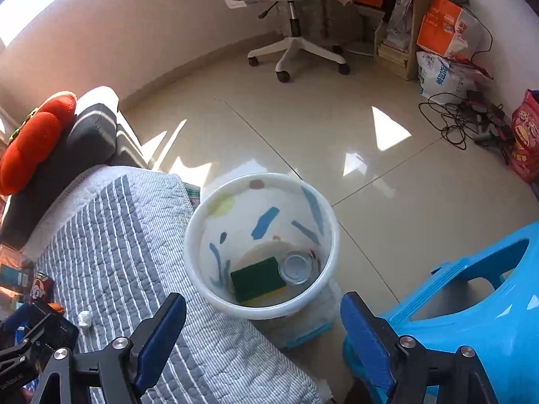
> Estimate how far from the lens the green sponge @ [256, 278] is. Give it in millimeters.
394
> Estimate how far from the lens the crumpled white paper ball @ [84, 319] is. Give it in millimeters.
286
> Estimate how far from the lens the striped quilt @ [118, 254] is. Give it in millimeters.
346
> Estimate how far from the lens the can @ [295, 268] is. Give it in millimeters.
409
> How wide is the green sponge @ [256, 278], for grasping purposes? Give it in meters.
0.057
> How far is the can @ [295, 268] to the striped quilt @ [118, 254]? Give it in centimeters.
31.5
